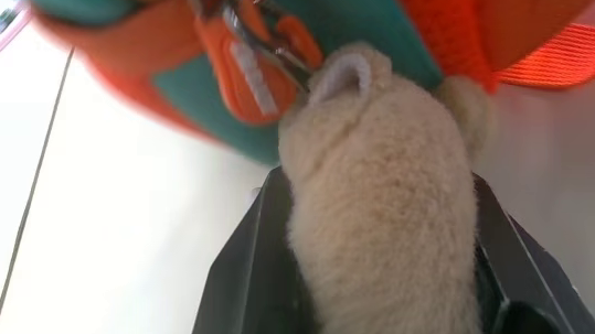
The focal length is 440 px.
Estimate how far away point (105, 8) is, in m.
0.07
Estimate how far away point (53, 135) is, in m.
0.19
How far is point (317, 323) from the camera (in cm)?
5.9
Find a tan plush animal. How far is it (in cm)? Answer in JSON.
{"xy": [385, 237], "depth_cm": 5.4}
